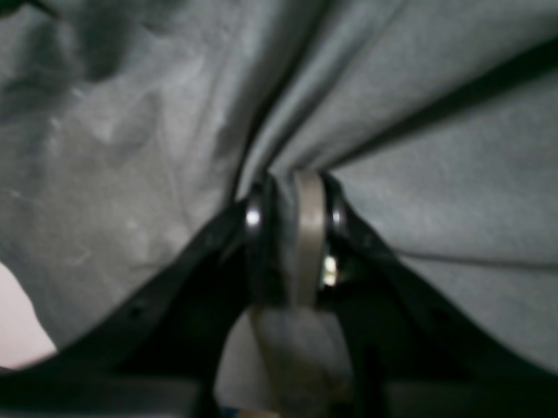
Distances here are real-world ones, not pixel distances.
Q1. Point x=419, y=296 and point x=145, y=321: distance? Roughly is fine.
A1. around 0.06 metres

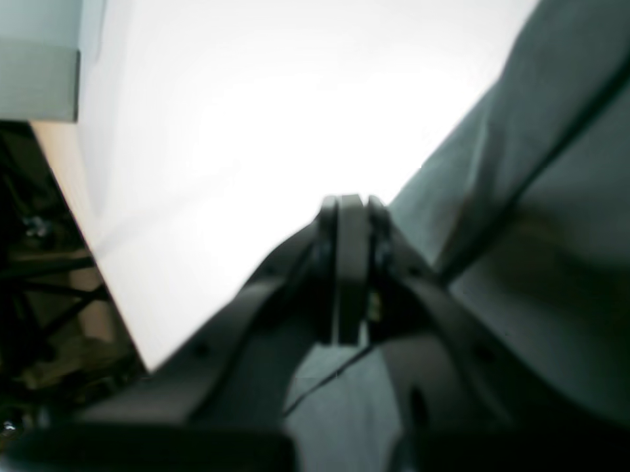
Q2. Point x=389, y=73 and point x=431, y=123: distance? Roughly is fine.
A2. around 0.03 metres

